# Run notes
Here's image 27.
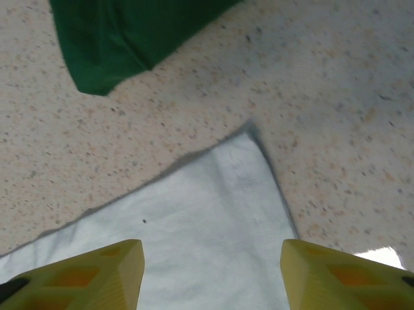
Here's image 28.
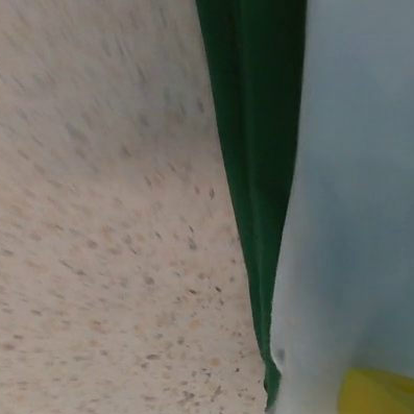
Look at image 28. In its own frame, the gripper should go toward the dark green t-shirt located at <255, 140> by 3.4 centimeters right and 4.0 centimeters up.
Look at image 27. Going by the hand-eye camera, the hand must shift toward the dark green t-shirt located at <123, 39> up.
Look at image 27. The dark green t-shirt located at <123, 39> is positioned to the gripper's left.
